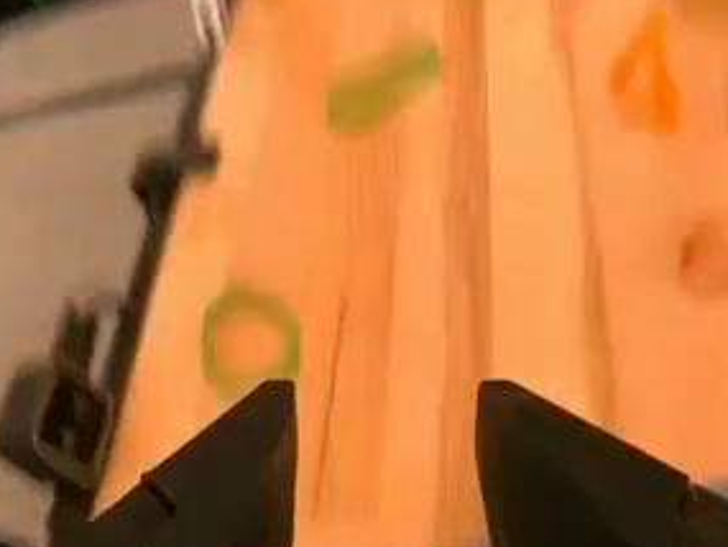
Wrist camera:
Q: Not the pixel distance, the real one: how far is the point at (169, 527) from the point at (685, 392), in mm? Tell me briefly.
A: Measured in 3D, the distance from the point at (169, 527) to the point at (685, 392) is 289 millimetres.
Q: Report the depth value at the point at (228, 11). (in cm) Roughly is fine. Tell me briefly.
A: Relative to the camera, the point at (228, 11) sits at a depth of 61 centimetres.
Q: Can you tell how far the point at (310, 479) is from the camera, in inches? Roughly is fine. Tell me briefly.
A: The point at (310, 479) lies at roughly 14 inches from the camera.
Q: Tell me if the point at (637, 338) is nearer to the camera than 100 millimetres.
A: no
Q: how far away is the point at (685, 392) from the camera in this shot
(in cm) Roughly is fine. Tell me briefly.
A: The distance from the camera to the point at (685, 392) is 32 centimetres.
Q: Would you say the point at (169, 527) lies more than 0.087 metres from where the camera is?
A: no
